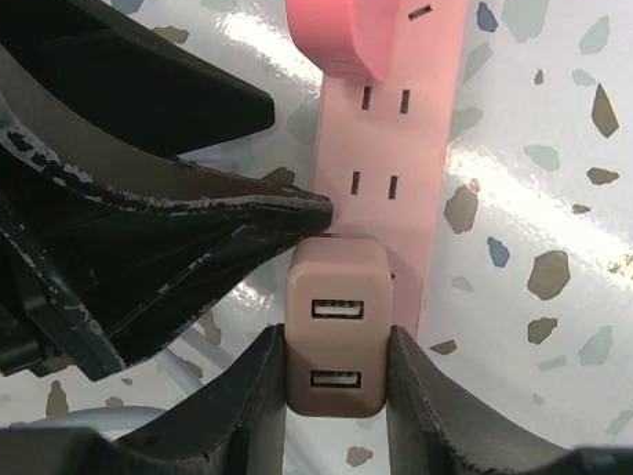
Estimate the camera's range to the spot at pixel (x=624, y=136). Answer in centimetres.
Looks like 19.0 cm.
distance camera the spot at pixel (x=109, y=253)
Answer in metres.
Around 0.132 m.
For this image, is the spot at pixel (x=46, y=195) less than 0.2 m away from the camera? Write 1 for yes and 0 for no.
1
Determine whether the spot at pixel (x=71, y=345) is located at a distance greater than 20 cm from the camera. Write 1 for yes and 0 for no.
0
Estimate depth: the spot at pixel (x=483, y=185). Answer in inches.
About 7.9 in.
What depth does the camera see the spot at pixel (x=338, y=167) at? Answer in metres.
The depth is 0.183 m.
